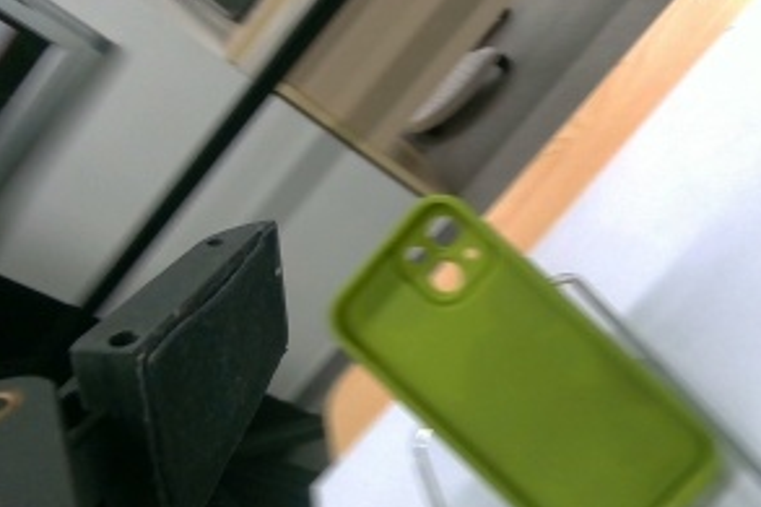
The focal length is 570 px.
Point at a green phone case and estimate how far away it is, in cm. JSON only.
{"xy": [489, 354], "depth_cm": 22.7}
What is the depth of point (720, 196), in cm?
28.5
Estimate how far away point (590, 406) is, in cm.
22.1
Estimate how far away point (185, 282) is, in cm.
7.2
